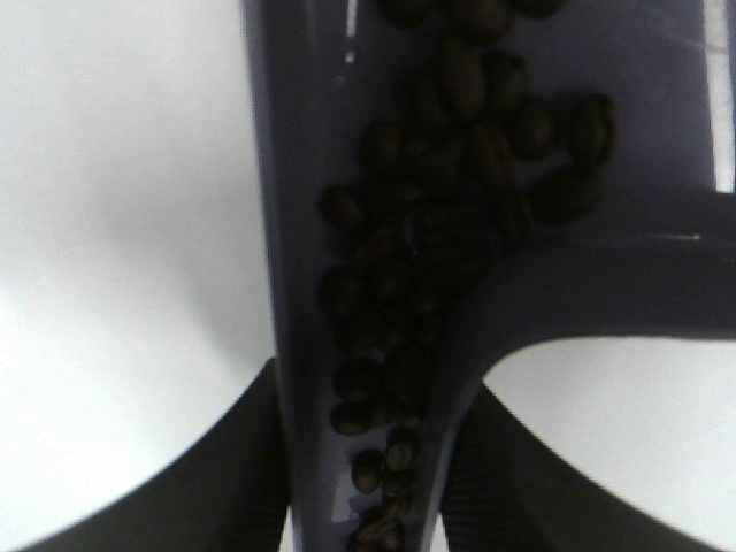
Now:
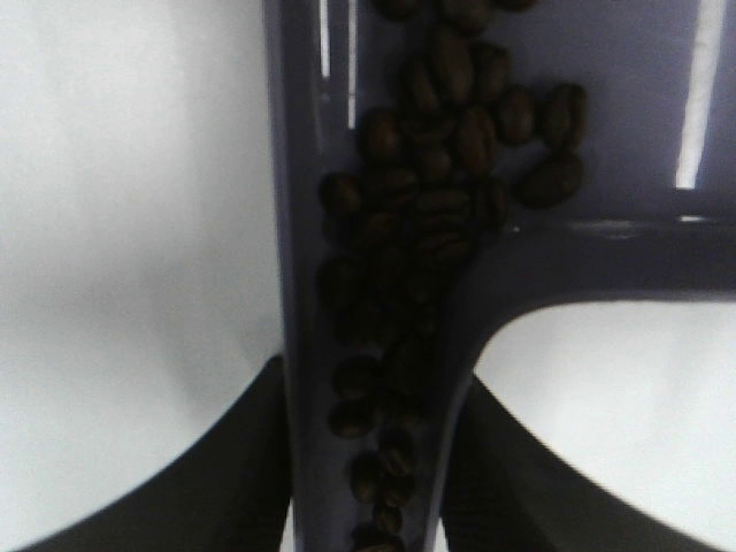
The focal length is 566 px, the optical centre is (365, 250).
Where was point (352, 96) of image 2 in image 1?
moved
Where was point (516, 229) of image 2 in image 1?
moved
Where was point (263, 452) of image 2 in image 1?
on the gripper
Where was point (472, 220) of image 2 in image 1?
moved
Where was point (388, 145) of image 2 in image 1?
moved
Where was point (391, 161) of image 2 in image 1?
moved
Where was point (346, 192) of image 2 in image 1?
moved
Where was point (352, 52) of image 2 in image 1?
moved
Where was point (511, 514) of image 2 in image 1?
on the gripper
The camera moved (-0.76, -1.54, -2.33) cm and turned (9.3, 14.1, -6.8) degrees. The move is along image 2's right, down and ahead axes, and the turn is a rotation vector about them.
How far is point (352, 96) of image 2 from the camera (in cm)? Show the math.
Same point in image 1: it moved, so can't triangulate
Depth by eye ≈ 11.0 cm
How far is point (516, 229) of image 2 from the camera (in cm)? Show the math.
Same point in image 1: it moved, so can't triangulate
Depth by eye ≈ 12.0 cm
